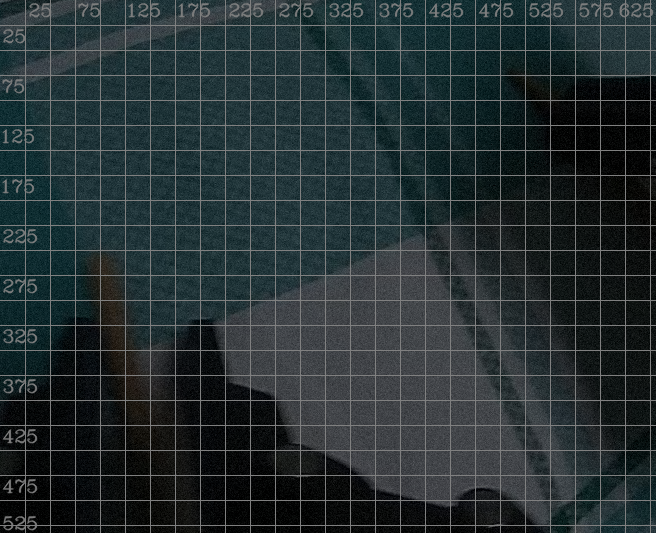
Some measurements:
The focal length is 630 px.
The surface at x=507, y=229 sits 158 mm from the camera.
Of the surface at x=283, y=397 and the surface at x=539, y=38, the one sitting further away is the surface at x=539, y=38.
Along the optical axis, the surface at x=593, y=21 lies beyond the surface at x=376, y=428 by 70 mm.
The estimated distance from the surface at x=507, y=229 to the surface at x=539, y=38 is 72 mm.
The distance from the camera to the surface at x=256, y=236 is 136 mm.
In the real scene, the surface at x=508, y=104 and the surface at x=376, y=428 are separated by 97 mm, point to point.
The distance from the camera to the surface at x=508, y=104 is 173 mm.
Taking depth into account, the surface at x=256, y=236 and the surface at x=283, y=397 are 35 mm apart.
